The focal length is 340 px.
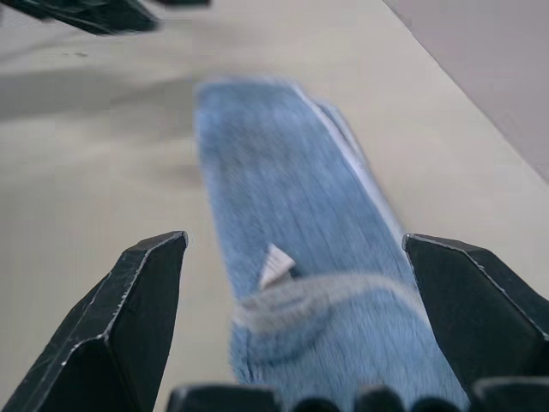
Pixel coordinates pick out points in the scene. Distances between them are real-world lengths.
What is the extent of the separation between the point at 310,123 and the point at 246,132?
0.05 meters

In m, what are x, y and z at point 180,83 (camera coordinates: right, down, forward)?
(-0.075, -0.102, 0.282)

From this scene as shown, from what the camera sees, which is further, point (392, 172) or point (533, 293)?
point (392, 172)

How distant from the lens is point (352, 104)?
274 millimetres

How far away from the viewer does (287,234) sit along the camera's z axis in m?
0.20

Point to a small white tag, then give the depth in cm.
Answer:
[276,266], 19.2 cm

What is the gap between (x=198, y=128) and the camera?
0.830 feet

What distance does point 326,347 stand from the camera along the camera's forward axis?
0.552 feet

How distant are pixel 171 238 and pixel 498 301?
77 millimetres

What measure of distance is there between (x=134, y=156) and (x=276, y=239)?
0.12 metres

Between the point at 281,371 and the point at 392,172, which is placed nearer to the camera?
the point at 281,371

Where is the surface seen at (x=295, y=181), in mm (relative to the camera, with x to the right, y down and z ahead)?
(17, -16, 226)

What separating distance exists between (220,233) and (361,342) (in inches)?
3.86

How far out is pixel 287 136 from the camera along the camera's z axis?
248mm

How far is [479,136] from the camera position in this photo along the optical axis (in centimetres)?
26.4

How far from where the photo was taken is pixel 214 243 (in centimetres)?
20.0

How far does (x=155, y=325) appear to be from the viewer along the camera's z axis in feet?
0.25
